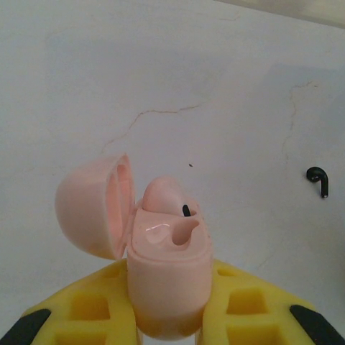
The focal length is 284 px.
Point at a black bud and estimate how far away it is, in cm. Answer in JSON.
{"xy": [324, 181], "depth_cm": 27.4}
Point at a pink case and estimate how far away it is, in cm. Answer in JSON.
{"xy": [167, 277], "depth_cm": 5.8}
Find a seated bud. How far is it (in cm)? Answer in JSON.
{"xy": [164, 195], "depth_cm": 8.3}
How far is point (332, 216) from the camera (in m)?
0.263
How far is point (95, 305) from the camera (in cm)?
6.8
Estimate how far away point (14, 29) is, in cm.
28.5
